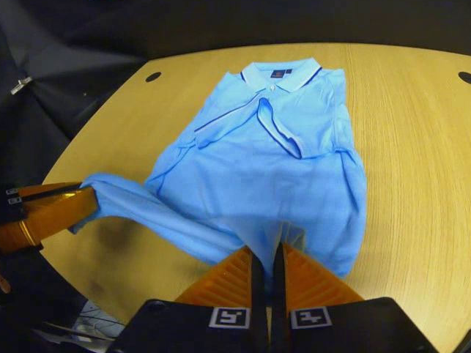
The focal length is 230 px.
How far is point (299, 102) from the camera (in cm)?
40.2
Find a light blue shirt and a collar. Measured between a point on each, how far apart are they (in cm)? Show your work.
Light blue shirt: pixel (256, 182), depth ≈ 30.5 cm
Collar: pixel (305, 67), depth ≈ 47.1 cm
Gap across the image ≈ 25.8 cm
Depth gap = 47.1 - 30.5 = 16.6 cm
Distance = √(gap across the image² + depth gap²) = √(25.8² + 16.6²) = 30.7 cm
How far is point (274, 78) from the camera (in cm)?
47.1
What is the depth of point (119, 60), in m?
0.69
